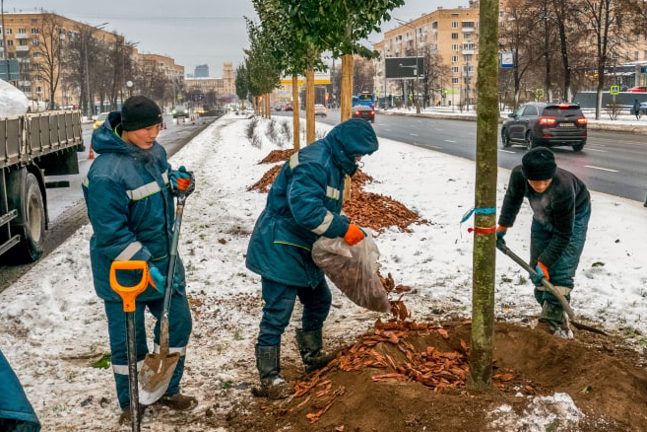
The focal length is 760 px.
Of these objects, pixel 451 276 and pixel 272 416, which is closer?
pixel 272 416

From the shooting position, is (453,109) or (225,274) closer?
(225,274)

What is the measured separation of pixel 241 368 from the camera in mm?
5325

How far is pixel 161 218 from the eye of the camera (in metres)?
4.48

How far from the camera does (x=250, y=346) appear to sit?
577 cm

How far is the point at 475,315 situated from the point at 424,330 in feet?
3.71

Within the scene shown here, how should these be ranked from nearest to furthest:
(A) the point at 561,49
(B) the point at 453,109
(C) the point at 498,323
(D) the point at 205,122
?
(C) the point at 498,323, (A) the point at 561,49, (D) the point at 205,122, (B) the point at 453,109

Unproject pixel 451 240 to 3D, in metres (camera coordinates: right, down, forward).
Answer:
(1.54, 0.29, 8.99)

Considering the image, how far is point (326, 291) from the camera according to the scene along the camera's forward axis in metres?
5.04

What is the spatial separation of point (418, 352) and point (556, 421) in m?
1.38

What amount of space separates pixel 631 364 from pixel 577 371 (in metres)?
0.35

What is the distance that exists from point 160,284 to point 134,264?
761 mm

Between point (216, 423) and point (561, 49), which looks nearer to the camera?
point (216, 423)

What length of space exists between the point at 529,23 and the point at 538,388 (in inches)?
1607

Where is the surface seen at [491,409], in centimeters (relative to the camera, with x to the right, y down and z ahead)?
(85, 98, 378)

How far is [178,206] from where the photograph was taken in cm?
446

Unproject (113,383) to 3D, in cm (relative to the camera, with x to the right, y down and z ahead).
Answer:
(-137, 110, 510)

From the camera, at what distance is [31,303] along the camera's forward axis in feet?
23.0

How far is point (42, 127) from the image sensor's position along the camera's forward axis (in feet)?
33.2

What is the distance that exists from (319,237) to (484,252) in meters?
1.06

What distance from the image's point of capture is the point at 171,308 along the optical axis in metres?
4.64

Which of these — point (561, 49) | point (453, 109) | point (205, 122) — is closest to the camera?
point (561, 49)

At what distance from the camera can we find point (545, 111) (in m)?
23.8
